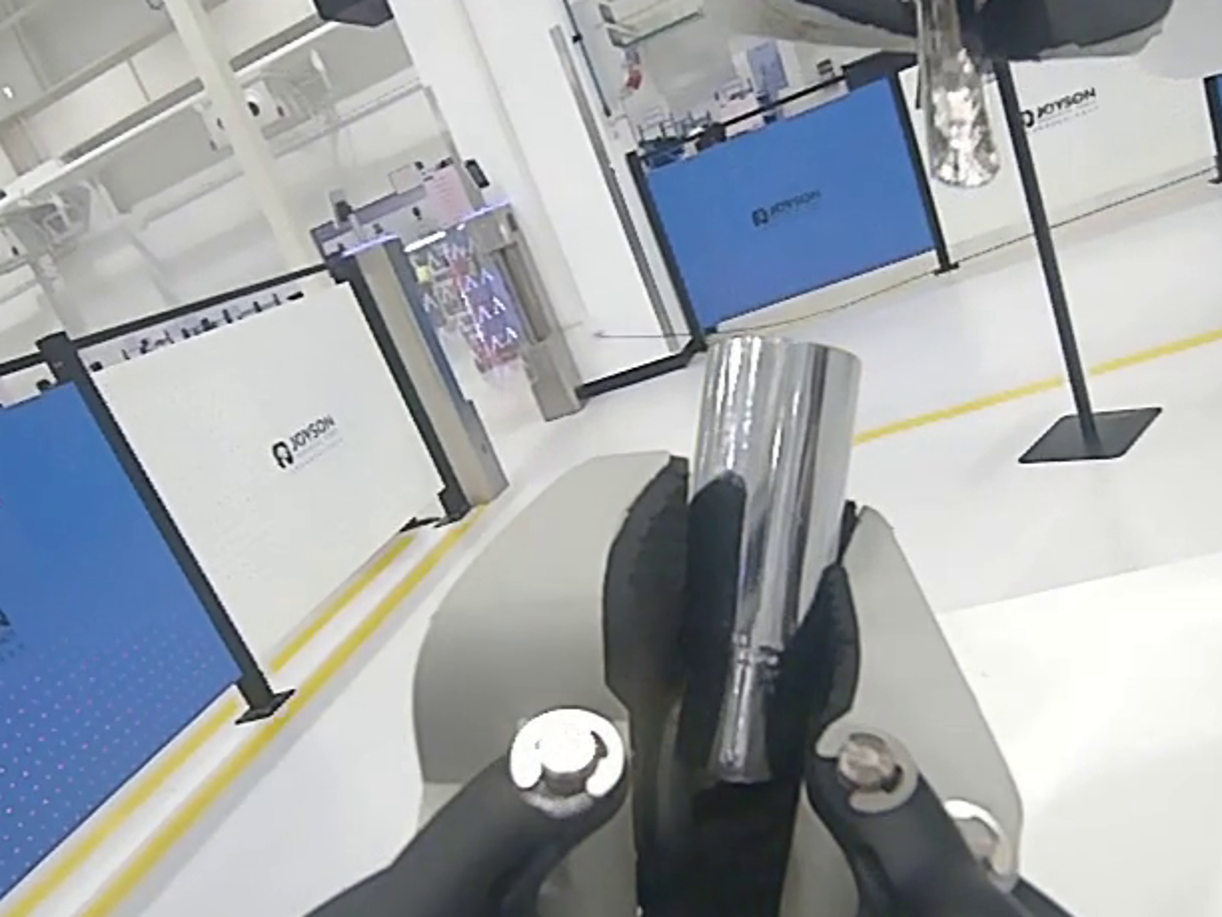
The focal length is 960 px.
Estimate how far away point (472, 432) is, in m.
4.211
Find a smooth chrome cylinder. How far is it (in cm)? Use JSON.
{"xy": [777, 404], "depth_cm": 10.8}
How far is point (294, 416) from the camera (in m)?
3.303
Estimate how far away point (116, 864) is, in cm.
227.6
